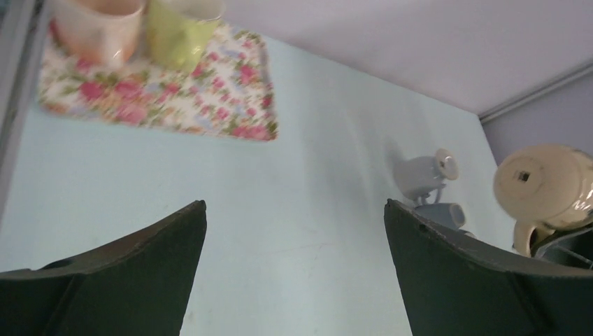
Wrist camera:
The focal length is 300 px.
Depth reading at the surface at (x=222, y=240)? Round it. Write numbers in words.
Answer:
Thirty-eight centimetres
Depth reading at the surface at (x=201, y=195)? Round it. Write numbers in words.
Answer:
Thirty-nine centimetres
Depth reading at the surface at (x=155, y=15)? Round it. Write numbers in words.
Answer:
Thirty-four centimetres
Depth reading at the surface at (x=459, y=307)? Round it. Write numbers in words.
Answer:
Eight centimetres
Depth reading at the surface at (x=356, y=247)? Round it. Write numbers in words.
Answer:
Fifty centimetres
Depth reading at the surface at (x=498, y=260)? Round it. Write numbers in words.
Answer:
Seven centimetres
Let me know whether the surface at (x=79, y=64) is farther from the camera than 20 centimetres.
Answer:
Yes
